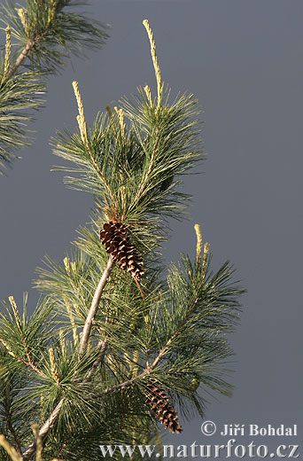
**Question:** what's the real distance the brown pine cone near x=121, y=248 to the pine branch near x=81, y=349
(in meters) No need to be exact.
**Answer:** 0.2

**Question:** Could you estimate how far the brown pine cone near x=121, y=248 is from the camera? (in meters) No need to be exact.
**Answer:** 1.6

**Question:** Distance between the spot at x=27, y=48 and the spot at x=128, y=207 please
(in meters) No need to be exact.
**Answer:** 0.5

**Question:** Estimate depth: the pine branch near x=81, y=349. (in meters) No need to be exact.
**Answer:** 1.6

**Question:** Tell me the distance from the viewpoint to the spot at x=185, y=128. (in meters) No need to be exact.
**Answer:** 1.6

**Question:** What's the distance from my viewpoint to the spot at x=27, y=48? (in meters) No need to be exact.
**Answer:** 1.9

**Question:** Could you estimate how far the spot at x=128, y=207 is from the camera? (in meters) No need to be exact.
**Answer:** 1.6

